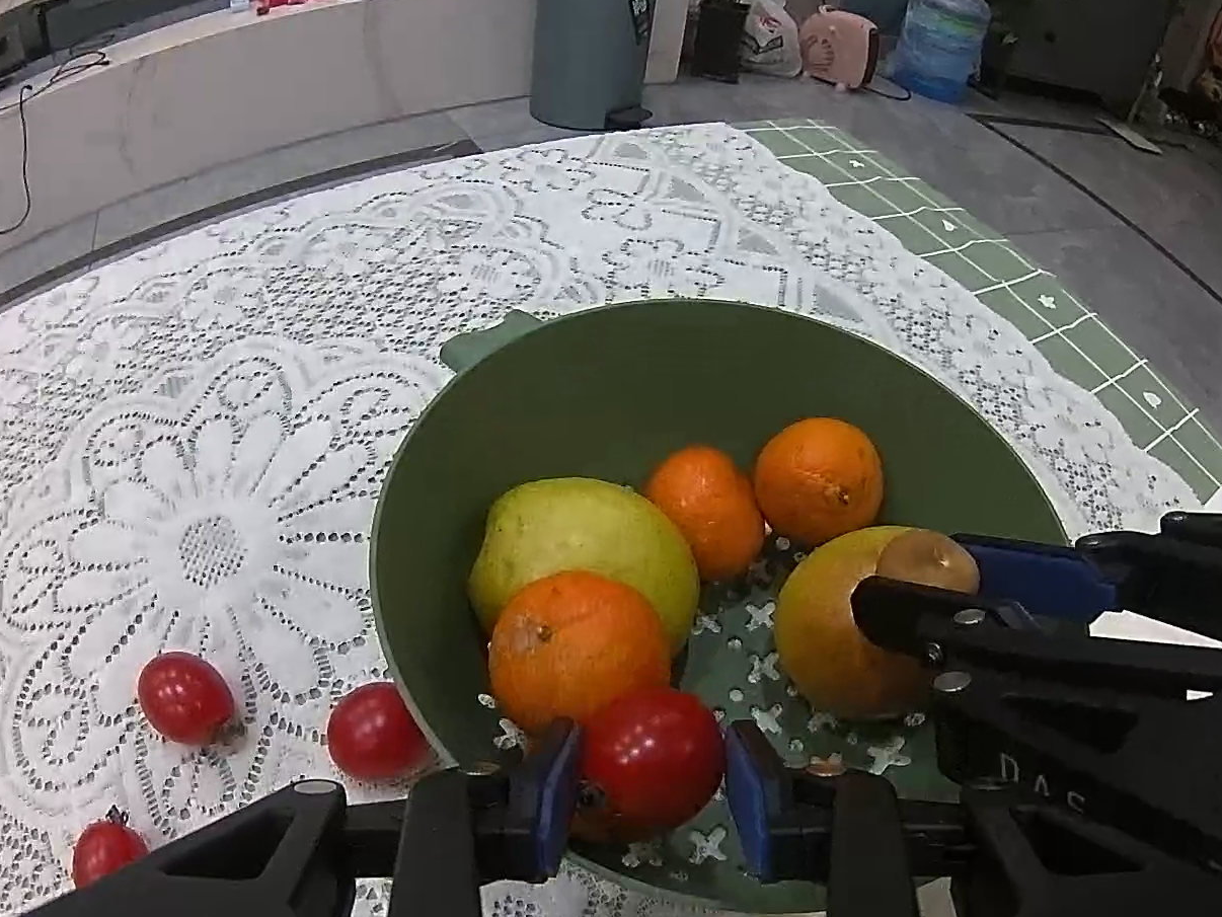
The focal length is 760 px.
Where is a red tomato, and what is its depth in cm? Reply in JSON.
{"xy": [651, 759], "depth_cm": 14.1}
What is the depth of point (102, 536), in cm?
25.5
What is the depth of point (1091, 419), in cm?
38.2
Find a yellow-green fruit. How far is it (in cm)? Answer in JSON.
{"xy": [549, 526], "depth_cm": 21.1}
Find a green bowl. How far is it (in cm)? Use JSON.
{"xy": [594, 393], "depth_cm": 24.8}
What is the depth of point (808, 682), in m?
0.227
